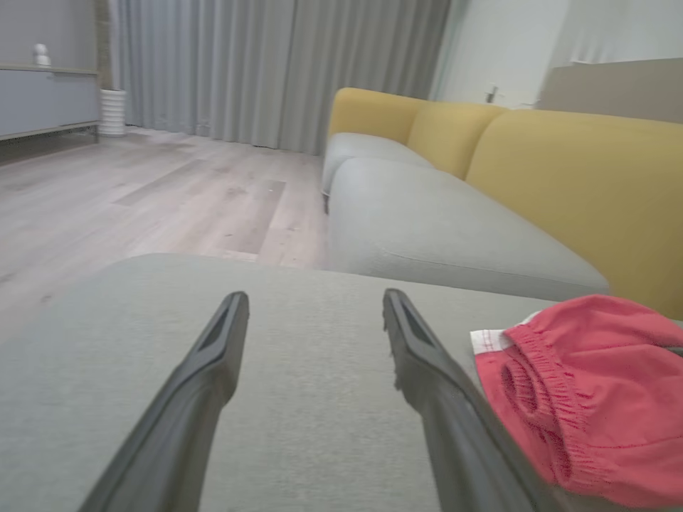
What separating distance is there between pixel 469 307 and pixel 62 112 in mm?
2704

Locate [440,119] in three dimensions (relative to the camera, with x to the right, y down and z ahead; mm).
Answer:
(588, -817, 2155)

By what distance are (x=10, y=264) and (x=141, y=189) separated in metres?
0.910

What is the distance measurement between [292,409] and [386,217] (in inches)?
24.90

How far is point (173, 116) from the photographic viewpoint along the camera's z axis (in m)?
3.503

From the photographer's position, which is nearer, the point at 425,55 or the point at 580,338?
the point at 580,338

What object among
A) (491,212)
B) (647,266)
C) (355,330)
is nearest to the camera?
(355,330)

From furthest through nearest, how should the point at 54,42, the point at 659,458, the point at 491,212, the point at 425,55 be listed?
1. the point at 425,55
2. the point at 54,42
3. the point at 491,212
4. the point at 659,458

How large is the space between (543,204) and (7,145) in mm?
3025

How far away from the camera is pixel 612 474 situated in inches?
7.97

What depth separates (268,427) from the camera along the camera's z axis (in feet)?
0.760

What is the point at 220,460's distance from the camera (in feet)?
0.672

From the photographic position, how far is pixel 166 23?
10.396 ft

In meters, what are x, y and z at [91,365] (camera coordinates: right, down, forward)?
(-0.198, 0.087, 0.253)

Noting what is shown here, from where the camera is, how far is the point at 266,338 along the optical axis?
0.315m

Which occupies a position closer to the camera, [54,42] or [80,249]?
[80,249]

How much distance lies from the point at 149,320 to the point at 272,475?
0.640 feet

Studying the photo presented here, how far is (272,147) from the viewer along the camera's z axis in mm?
3702

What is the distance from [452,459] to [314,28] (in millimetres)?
3926

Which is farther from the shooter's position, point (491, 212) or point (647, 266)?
point (491, 212)

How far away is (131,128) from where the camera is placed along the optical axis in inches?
134.60

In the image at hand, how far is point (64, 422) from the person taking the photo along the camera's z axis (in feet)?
0.678

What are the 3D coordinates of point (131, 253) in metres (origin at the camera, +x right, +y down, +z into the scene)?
(-0.717, -0.010, 1.133)
